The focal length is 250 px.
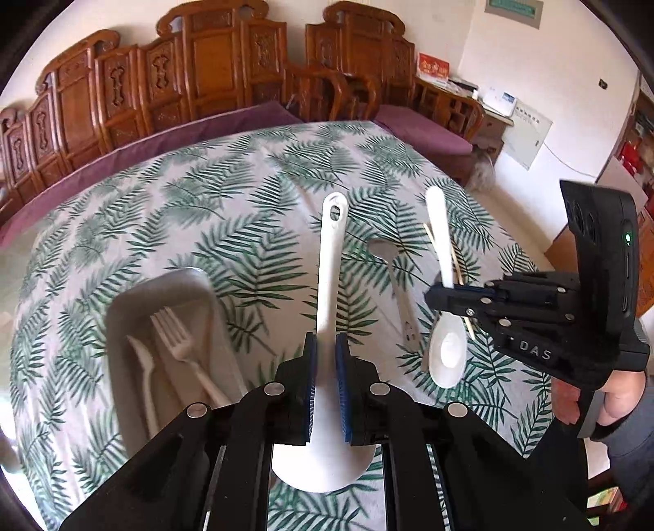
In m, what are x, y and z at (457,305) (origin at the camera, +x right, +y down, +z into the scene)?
(0.093, 0.019, 0.161)

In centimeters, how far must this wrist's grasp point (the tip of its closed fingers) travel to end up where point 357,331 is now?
13.3

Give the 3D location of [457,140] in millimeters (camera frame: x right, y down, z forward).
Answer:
(620, -651, 944)

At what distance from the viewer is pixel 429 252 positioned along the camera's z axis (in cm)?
33.8

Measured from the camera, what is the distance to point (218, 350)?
0.225 metres

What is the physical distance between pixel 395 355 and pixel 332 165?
14.22 inches

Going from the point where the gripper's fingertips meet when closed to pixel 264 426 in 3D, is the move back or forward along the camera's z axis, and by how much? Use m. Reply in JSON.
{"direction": "back", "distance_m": 0.068}

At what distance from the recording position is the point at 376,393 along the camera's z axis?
7.7 centimetres

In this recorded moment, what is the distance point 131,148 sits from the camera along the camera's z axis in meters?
0.697

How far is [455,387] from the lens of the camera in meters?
0.226

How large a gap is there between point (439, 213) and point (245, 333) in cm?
20.7

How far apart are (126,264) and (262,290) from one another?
21.2cm

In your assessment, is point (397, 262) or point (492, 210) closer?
point (397, 262)

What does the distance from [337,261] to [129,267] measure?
302 mm

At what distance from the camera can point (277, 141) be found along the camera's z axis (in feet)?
1.618

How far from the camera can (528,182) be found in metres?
1.201

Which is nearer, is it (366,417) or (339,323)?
(366,417)

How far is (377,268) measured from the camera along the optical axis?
0.309 meters

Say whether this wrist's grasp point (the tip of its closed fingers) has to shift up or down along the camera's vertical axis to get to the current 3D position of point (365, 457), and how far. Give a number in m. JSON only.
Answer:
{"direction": "down", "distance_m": 0.057}

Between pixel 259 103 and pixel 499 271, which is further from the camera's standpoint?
pixel 259 103

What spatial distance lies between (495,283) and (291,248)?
0.234 m

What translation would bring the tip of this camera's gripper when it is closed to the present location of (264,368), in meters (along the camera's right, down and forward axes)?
(-0.059, 0.051, 0.093)

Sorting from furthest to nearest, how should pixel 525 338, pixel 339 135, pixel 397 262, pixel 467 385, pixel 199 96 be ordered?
pixel 199 96 → pixel 339 135 → pixel 397 262 → pixel 467 385 → pixel 525 338

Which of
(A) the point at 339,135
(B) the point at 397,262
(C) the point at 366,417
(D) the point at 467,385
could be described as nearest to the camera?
(C) the point at 366,417

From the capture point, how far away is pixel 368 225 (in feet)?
1.163

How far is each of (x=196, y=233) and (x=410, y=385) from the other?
1.070 ft

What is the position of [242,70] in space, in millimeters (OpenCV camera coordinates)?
(-383, -948, 803)
